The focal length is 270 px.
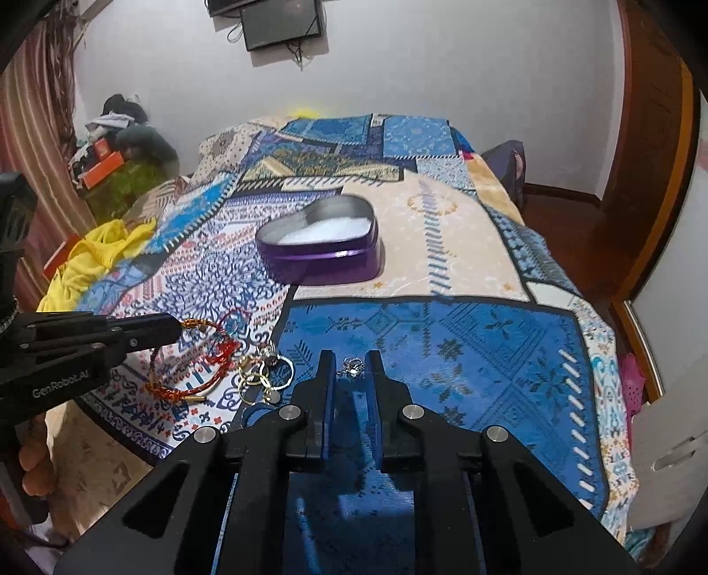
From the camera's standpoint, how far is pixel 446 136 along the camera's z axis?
0.612 meters

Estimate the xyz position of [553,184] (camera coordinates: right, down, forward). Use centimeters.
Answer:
(141.2, -73.0, 134.4)

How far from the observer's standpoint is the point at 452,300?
15.8 centimetres

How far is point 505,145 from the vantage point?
109.9 cm

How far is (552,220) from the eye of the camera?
123.5 centimetres

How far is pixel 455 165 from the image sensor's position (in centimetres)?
56.5

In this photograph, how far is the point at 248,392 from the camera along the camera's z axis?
5.56 inches

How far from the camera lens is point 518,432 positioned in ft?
0.309

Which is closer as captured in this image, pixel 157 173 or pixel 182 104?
pixel 182 104

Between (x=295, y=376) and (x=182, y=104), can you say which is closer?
(x=295, y=376)

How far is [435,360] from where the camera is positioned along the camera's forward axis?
13.1 centimetres

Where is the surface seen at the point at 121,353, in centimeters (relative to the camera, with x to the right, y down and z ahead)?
(-11.6, 3.2, 10.4)

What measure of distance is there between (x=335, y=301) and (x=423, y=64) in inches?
57.79

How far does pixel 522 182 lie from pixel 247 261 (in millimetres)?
1437

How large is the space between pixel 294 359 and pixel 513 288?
0.495ft

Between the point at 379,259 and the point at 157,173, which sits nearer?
the point at 379,259

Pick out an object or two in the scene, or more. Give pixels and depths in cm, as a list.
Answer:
- small silver earring (353, 366): 14.0 cm
- purple heart-shaped tin (323, 248): 17.8 cm

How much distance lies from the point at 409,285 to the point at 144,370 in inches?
7.82
